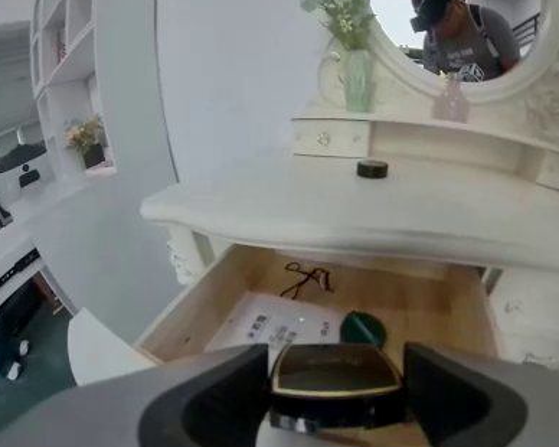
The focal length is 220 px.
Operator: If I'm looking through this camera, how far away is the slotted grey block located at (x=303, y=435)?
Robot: not found
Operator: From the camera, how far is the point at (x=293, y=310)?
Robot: 27.5 cm
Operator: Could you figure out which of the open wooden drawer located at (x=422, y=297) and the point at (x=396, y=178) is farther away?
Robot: the point at (x=396, y=178)
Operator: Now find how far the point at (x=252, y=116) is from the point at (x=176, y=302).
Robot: 60.8 cm
